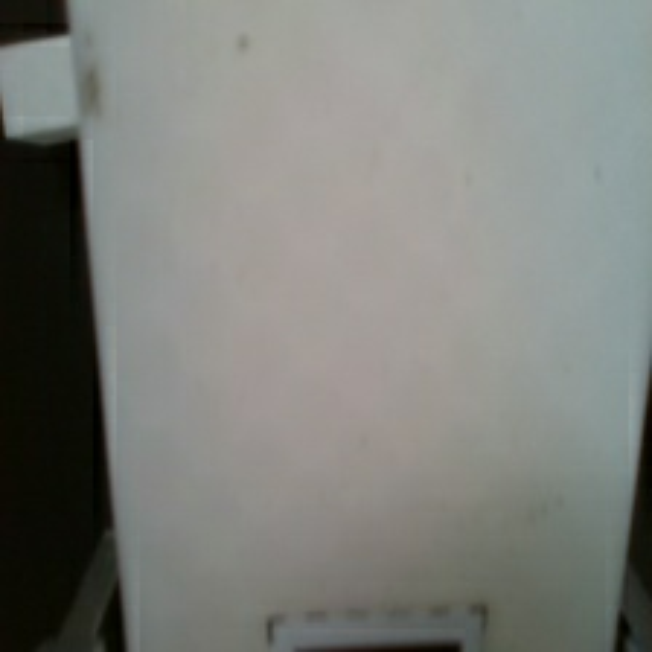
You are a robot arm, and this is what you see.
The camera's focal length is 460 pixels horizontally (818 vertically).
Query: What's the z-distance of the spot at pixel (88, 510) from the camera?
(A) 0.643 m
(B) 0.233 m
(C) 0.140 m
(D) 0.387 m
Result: B
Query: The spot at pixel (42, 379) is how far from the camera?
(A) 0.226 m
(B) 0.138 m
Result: A
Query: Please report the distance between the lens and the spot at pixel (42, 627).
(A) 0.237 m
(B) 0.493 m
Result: A
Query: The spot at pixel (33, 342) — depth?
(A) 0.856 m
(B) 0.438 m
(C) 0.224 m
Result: C
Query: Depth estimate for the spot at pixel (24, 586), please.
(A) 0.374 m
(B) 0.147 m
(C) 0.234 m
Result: C
